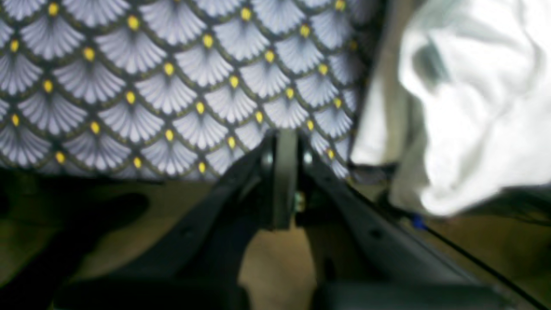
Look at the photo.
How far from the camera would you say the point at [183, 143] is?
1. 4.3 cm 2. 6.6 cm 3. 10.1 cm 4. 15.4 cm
4
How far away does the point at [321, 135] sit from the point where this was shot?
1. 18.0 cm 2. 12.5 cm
1
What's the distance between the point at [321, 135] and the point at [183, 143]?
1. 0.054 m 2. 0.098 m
2
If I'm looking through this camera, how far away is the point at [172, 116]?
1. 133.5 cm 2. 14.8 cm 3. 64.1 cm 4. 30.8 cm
2
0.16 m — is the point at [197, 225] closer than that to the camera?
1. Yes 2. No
1
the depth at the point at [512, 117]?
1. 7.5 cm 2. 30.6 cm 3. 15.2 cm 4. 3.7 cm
3
